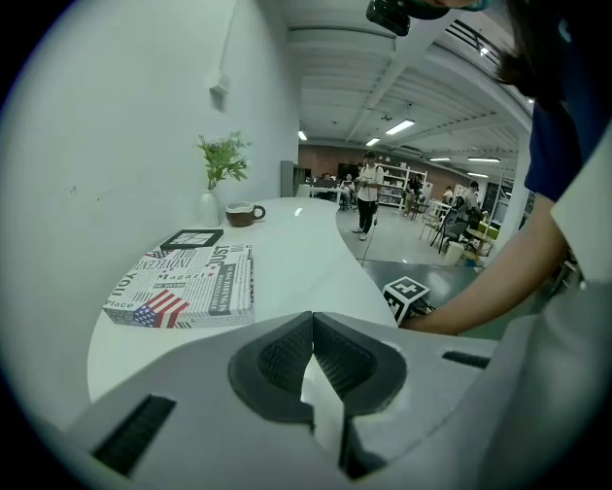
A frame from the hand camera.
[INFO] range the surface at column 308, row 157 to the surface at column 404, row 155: 3.468m
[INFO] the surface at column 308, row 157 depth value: 4.483m
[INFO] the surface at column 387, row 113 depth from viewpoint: 2.297m
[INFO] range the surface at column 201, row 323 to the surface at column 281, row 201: 0.787m
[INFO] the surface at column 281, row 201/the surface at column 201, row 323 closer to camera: The surface at column 201, row 323
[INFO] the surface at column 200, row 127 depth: 0.391m
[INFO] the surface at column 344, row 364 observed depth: 0.072m
